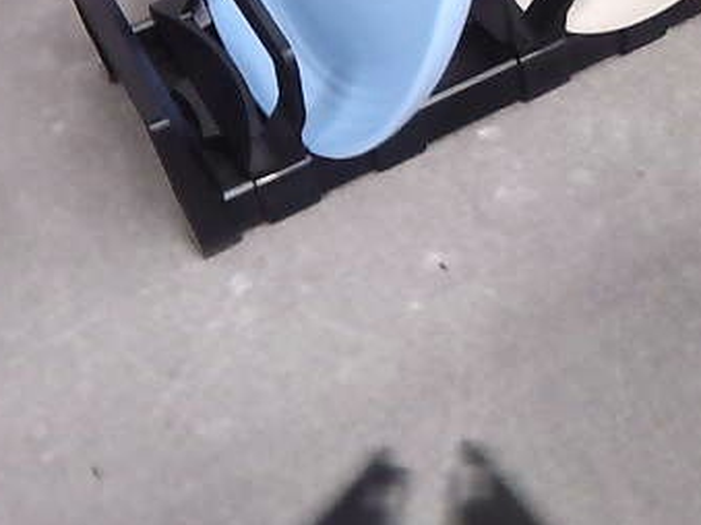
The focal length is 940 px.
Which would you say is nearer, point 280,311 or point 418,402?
point 418,402

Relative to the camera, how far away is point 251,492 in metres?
0.331

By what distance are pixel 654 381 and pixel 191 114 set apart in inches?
8.63

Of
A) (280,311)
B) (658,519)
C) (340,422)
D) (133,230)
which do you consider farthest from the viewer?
(133,230)

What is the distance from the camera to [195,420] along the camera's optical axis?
34.8cm

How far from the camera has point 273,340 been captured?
361mm

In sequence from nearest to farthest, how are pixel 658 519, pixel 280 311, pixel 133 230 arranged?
pixel 658 519
pixel 280 311
pixel 133 230

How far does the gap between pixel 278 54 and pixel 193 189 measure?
0.060 meters

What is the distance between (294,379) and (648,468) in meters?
0.130

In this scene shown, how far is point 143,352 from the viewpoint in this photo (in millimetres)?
365

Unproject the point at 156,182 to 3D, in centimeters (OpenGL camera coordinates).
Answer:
(-8.2, 3.4, -40.6)

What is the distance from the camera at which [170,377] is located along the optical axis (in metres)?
0.358

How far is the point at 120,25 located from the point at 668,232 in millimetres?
221

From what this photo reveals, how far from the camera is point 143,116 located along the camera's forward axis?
1.054 feet

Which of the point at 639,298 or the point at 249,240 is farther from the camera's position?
the point at 249,240

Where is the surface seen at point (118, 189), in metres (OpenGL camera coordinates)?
(-0.097, 0.031, -0.406)

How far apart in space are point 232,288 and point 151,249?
0.130ft

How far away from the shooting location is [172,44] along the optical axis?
1.370ft

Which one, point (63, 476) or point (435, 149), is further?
point (435, 149)

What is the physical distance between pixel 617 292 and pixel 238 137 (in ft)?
0.532

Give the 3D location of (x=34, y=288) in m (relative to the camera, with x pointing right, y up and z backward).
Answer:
(-0.124, -0.010, -0.384)

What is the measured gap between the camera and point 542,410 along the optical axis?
1.088ft

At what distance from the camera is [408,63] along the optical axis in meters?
0.319
